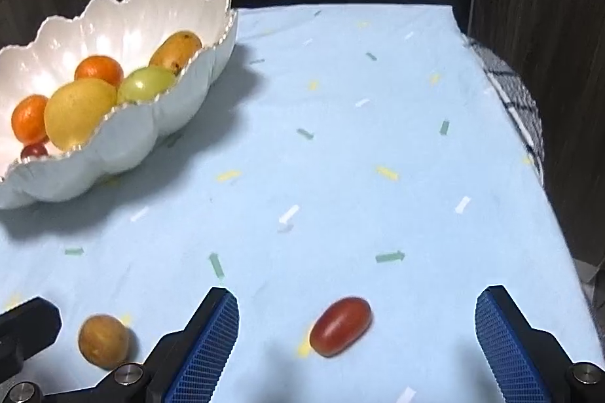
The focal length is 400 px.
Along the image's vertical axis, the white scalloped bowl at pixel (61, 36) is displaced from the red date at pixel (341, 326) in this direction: up.
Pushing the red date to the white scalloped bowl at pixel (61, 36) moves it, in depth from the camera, farther
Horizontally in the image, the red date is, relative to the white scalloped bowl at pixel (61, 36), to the right.
